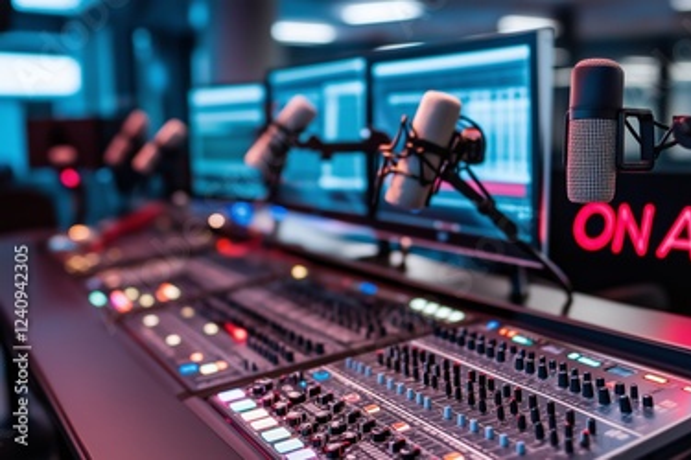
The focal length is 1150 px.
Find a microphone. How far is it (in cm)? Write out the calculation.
Pixel: (594, 129)
Opposite edges: (588, 201), (599, 59)
Size in the image = √((599 - 588)² + (201 - 59)²) = 142 px
Physical size ≈ 16.6 cm
Depth = focal length × physical size / size in the image = 1150 × 16.6 / 142 = 134.4 cm
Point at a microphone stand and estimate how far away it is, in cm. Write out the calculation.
Pixel: (476, 197)
Opposite edges: (400, 131), (572, 300)
Size in the image = √((572 - 400)² + (300 - 131)²) = 241 px
Physical size ≈ 36.3 cm
Depth = focal length × physical size / size in the image = 1150 × 36.3 / 241 = 173.2 cm
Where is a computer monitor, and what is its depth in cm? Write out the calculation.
Pixel: (503, 120)
Opposite edges: (467, 41), (491, 258)
Size in the image = √((491 - 467)² + (258 - 41)²) = 218 px
Physical size ≈ 34.3 cm
Depth = focal length × physical size / size in the image = 1150 × 34.3 / 218 = 180.9 cm
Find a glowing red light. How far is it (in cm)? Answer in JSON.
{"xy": [675, 234], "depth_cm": 196.4}
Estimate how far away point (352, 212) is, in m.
2.174
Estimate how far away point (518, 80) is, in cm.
174.0
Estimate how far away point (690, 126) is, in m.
1.266
